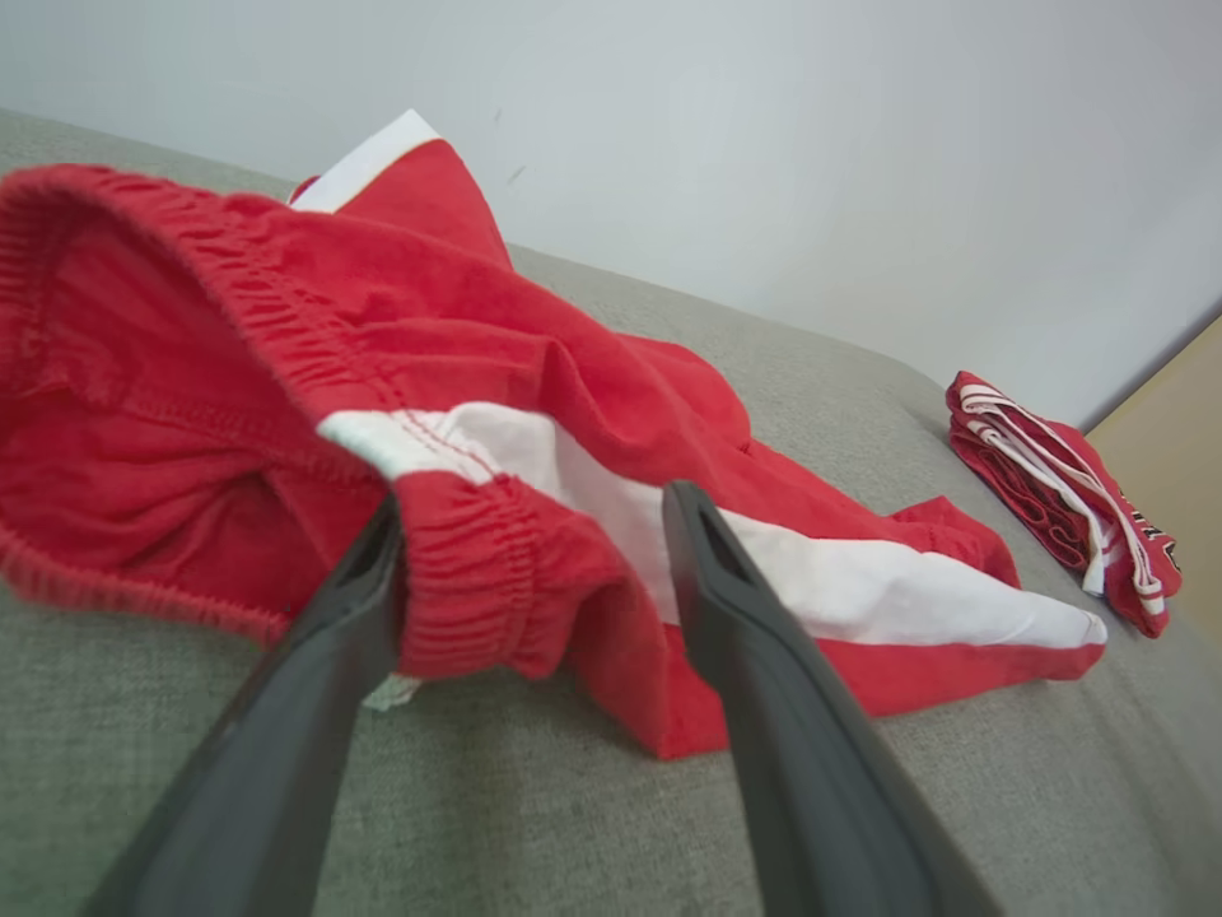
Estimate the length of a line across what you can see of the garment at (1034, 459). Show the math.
Physical size ≈ 16.3 cm
Edge pixels: (956, 376), (1164, 598)
Size in pixels = √((1164 − 956)² + (598 − 376)²) = 304 px
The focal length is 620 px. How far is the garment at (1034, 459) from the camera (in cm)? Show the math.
Distance from the camera = focal length × physical size ÷ size in pixels = 620 × 16.3 ÷ 304 = 33.2 cm
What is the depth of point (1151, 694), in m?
0.28
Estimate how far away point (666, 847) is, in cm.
13.0
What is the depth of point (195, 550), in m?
0.12
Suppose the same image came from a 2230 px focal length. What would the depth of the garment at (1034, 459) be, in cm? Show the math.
Distance from the camera = focal length × physical size ÷ size in pixels = 2230 × 16.3 ÷ 304 = 119.6 cm
